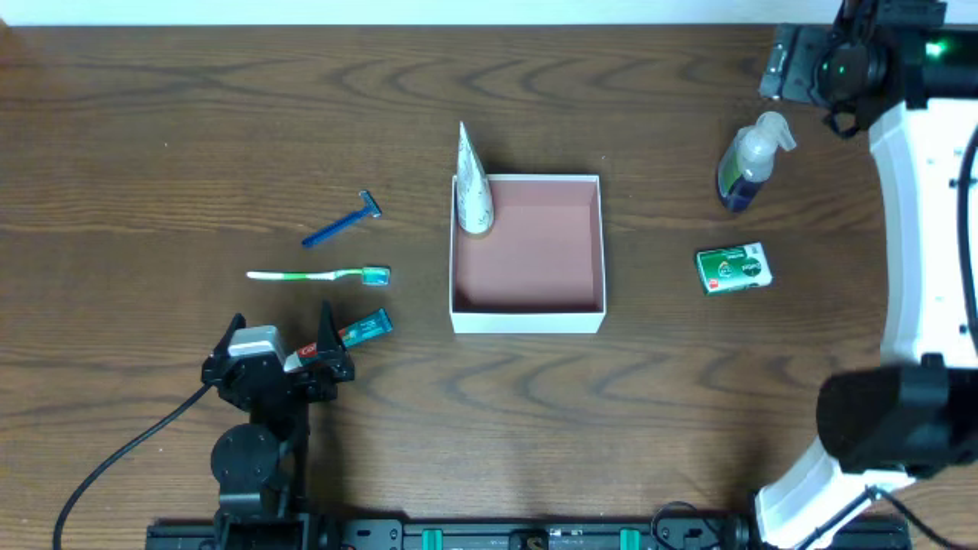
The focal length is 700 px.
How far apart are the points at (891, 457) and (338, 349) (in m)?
0.484
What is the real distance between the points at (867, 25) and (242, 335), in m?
0.653
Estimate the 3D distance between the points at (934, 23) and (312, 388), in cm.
62.1
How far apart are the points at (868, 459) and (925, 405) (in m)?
0.079
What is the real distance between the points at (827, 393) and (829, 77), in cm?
26.6
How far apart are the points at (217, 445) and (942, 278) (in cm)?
55.8
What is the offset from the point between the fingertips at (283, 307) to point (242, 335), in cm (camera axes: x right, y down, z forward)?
-4.4, 3.0, -0.4
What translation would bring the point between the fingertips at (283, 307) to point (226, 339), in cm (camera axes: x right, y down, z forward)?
-4.7, 3.1, -3.8
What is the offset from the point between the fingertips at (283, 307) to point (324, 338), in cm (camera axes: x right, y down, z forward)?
5.7, 2.9, -5.0
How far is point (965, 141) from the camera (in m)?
0.454
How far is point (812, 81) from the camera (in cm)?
64.9
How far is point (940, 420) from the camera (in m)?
0.475
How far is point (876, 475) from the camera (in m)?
0.518
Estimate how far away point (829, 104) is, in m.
0.650
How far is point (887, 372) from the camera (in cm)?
43.6
